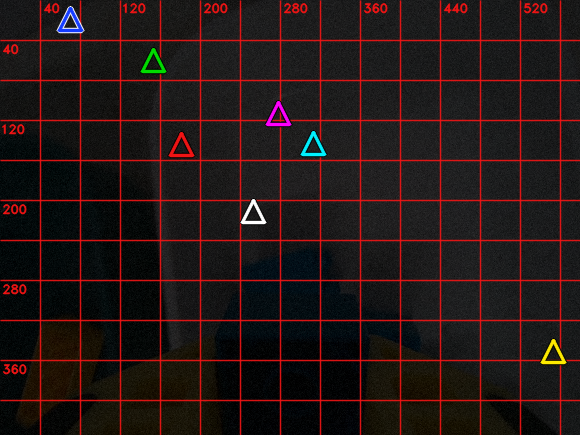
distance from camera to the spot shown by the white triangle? 8.3 inches.
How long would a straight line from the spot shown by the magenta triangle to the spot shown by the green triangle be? 3.8 inches.
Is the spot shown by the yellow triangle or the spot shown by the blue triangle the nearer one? The spot shown by the yellow triangle.
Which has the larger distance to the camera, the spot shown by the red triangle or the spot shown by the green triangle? The spot shown by the green triangle.
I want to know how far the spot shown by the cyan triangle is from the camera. 8.0 inches.
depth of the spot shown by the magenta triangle 8.1 inches.
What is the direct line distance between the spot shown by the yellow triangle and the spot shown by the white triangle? 6.2 inches.
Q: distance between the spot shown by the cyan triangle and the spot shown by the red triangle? 2.9 inches.
